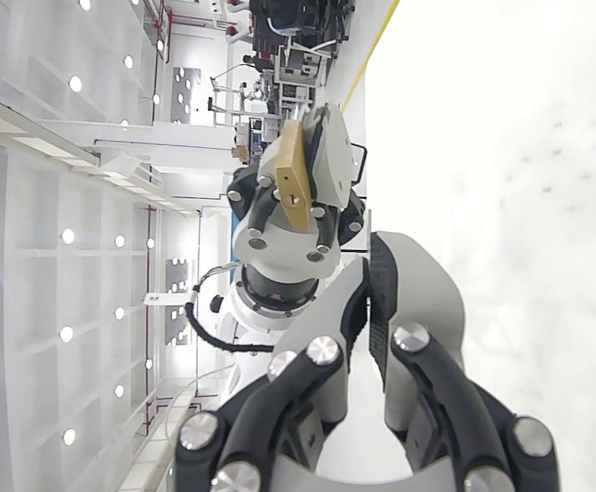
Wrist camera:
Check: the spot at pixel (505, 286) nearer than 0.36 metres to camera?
yes
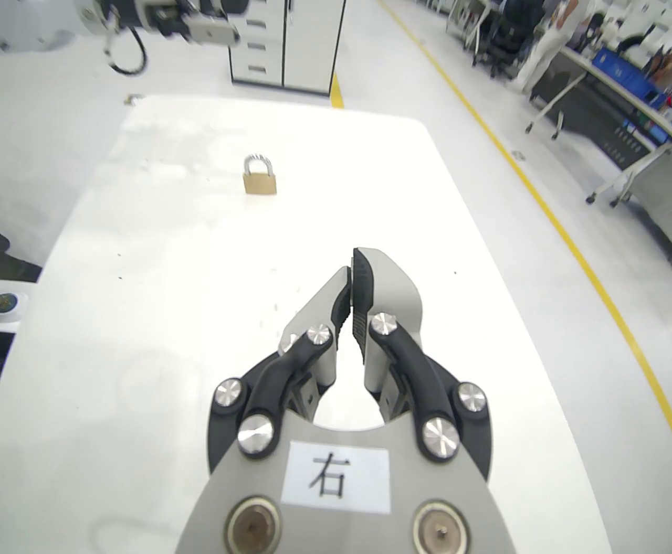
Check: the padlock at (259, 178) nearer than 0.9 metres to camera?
yes
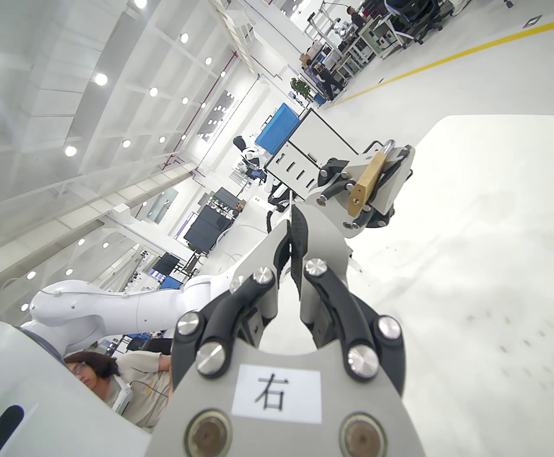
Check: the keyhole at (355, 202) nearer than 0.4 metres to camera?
yes
